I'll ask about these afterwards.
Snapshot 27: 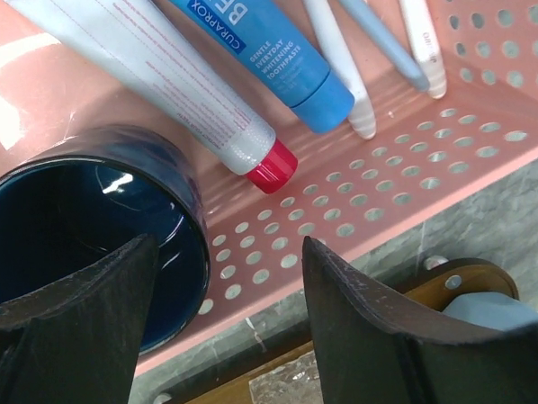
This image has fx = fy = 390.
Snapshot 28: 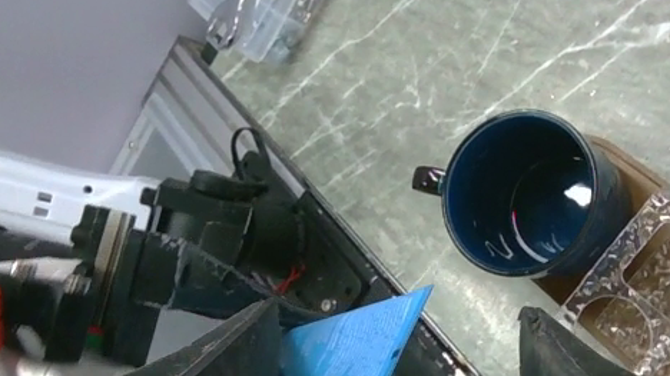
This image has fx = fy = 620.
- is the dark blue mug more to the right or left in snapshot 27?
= left
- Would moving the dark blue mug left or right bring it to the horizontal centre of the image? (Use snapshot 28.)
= left
